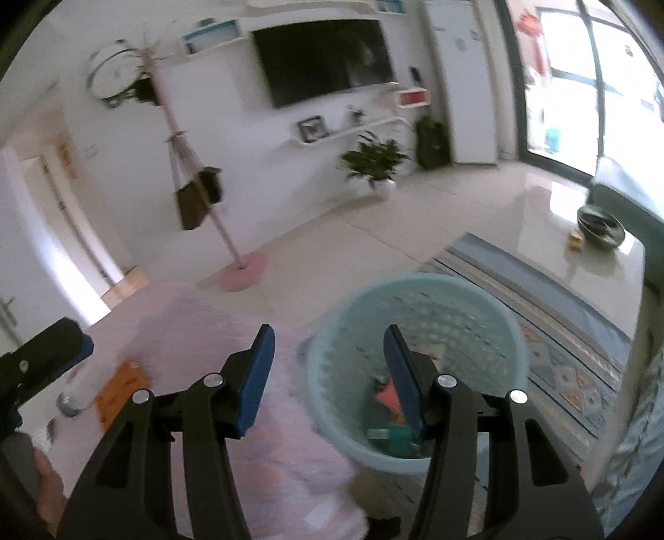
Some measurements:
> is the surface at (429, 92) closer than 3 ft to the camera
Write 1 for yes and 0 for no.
0
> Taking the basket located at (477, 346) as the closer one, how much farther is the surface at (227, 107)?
Approximately 3.1 ft.
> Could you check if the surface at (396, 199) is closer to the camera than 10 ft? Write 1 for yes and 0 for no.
1
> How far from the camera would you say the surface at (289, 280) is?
Approximately 4.8 ft.
